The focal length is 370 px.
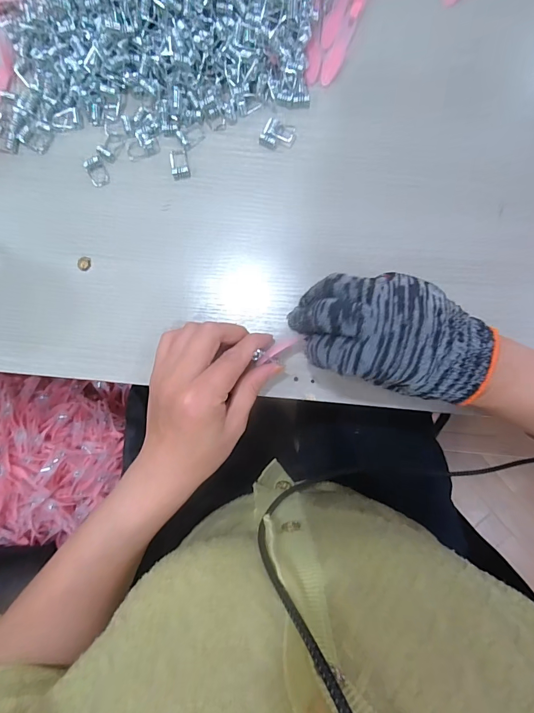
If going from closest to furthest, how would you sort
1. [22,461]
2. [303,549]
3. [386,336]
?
[386,336] → [303,549] → [22,461]

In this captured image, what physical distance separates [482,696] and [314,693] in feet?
0.231

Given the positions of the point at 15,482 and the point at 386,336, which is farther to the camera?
the point at 15,482

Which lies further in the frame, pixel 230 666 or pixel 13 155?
pixel 13 155

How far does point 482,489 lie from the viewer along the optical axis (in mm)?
1004

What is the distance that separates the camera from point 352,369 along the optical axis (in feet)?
0.741

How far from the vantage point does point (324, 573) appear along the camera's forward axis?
22.4 centimetres

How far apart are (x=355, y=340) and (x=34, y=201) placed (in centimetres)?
29.1

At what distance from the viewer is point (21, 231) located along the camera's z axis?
0.316m

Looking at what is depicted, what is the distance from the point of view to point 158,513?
27.0cm

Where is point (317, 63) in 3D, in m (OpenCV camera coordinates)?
(0.042, -0.241, 0.305)

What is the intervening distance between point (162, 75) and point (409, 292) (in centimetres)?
26.2

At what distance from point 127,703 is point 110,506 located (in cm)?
12.8

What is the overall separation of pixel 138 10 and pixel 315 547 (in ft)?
1.369

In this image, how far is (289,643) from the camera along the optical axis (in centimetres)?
18.1

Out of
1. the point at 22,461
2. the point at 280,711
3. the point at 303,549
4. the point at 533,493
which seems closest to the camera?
the point at 280,711

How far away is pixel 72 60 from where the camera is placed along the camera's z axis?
0.973 feet

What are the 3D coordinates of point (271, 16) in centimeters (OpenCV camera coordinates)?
(0.3, -26.0, 28.3)

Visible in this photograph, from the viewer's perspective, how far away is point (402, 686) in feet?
0.535

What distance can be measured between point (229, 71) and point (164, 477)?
0.316 meters

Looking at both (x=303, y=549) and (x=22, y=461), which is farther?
(x=22, y=461)

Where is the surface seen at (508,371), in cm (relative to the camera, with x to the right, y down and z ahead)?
(15.0, 0.9, 23.1)

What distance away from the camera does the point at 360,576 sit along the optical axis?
21.7 cm
